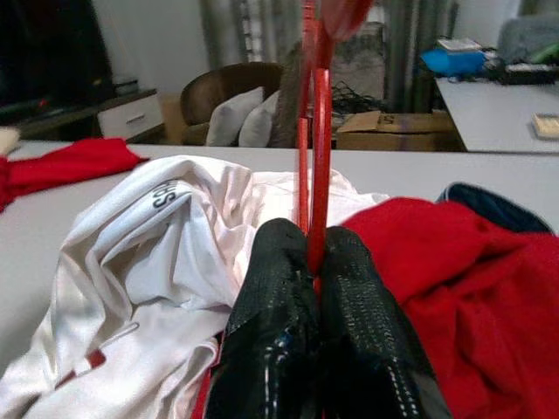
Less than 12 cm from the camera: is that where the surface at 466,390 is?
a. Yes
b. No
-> b
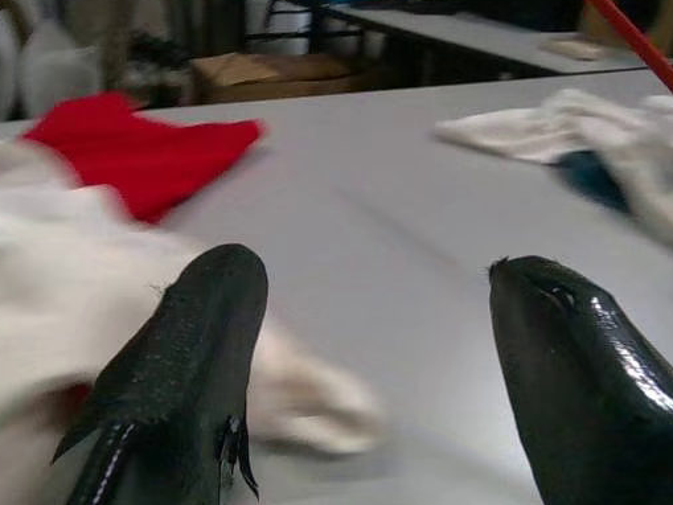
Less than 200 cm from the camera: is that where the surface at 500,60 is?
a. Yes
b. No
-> a
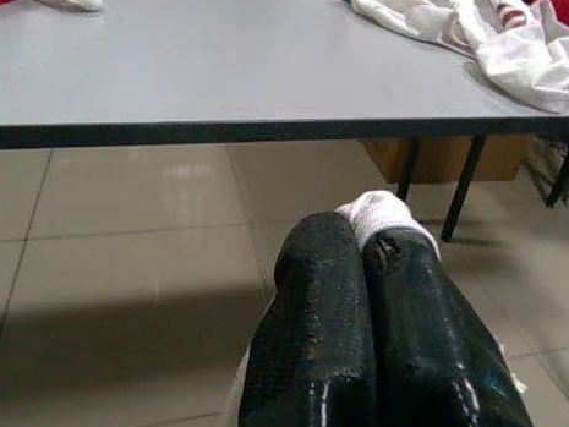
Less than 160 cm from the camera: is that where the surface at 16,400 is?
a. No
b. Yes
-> b
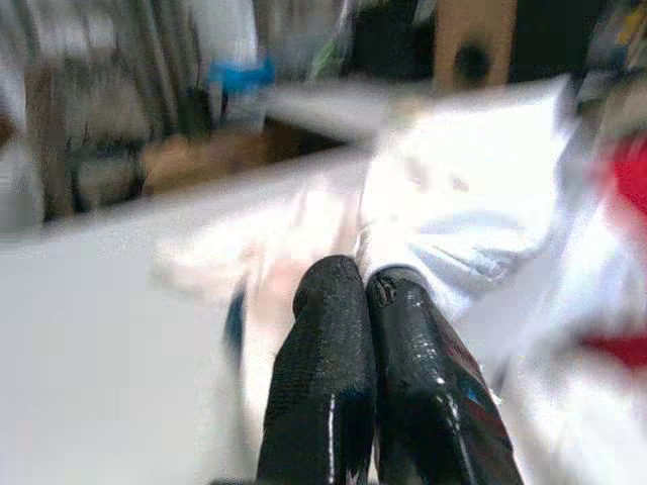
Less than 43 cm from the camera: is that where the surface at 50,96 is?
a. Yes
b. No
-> b
